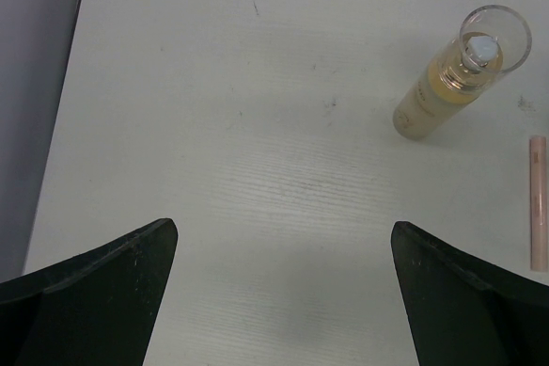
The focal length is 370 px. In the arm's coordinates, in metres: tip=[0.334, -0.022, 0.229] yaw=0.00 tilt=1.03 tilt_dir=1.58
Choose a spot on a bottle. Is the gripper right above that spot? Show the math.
Bottle: at (492, 45)
Going straight down, the gripper lands at: (293, 235)
Gap right in the image ≈ 0.118 m
Gap up in the image ≈ 0.109 m
Image right, in the arm's axes = (cos(yaw), sin(yaw)) = (cos(0.00), sin(0.00)) = (1.000, 0.000)
Image up, in the arm's axes = (-sin(yaw), cos(yaw)) = (0.000, 1.000)
Move = gap right × image right + gap up × image up = 0.118 × (1.000, 0.000) + 0.109 × (0.000, 1.000) = (0.118, 0.109) m
New position = tip + move = (0.334, -0.022) + (0.118, 0.109) = (0.452, 0.087) m
Length of the move = √(0.118² + 0.109²) = 0.161 m
Lined up (within 0.02 m)? 0.161 ≥ 0.02, so no
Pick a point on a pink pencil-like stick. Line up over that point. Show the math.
Pink pencil-like stick: at (538, 141)
Going straight down, the gripper lands at: (293, 235)
Gap right in the image ≈ 0.240 m
Gap up in the image ≈ 0.093 m
Image right, in the arm's axes = (cos(yaw), sin(yaw)) = (cos(0.00), sin(0.00)) = (1.000, 0.000)
Image up, in the arm's axes = (-sin(yaw), cos(yaw)) = (0.000, 1.000)
Move = gap right × image right + gap up × image up = 0.240 × (1.000, 0.000) + 0.093 × (0.000, 1.000) = (0.240, 0.093) m
New position = tip + move = (0.334, -0.022) + (0.240, 0.093) = (0.574, 0.071) m
Length of the move = √(0.240² + 0.093²) = 0.257 m
Lined up already (within 0.02 m)? 0.257 ≥ 0.02, so no
